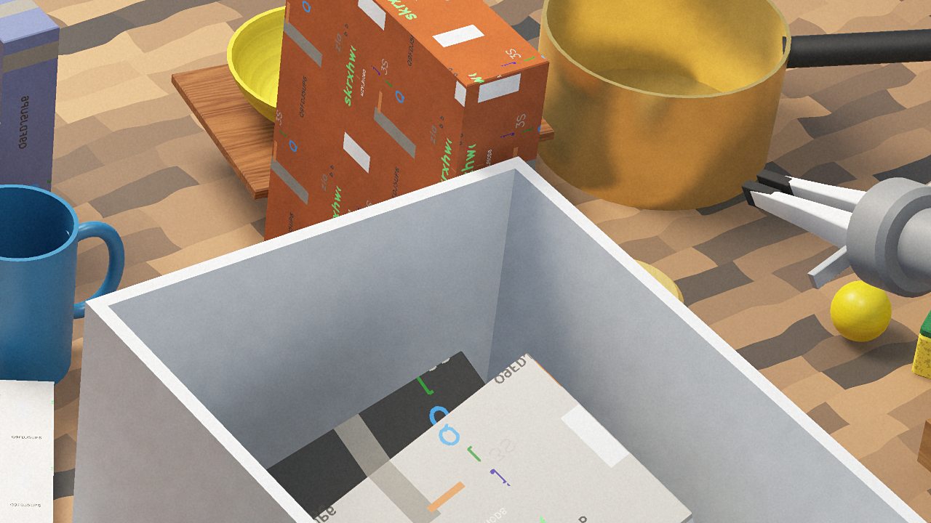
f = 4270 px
Q1. Looking at this photo, what's the depth of the point at (116, 187)? Answer in a sentence.
A1. It's roughly 2.84 m from the lens.

Q2. Say the depth of the pot @ (679, 58). Tell me briefly.
A2. Roughly 3.00 m from the viewpoint.

Q3. How far away from the viewer does the mug @ (44, 281) sit? Answer in a sentence.
A3. It's about 2.61 m away.

Q4. How do the point at (695, 44) and the point at (313, 257) compare, which is closer to the camera? Answer in a sentence.
A4. Pretty sure it's the point at (313, 257).

Q5. In three-dimensional space, how far apart are the ball @ (860, 311) and the mug @ (44, 281)? Tell me briefly.
A5. Somewhere around 0.54 m.

Q6. Say the depth of the ball @ (860, 311). Tell me briefly.
A6. Somewhere near 2.76 m.

Q7. Work out how far the point at (372, 18) is from the camera's viewpoint. Answer in a sentence.
A7. The point at (372, 18) sits about 2.56 m away.

